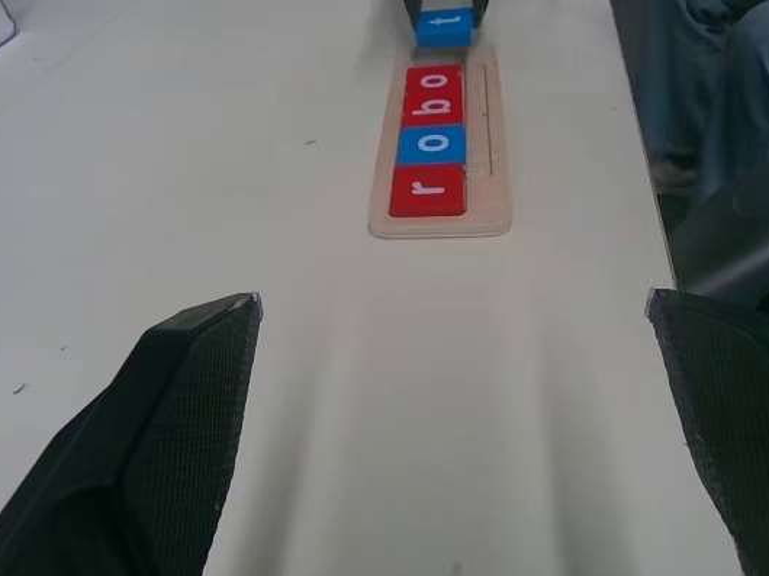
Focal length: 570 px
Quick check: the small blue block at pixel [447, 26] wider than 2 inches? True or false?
False.
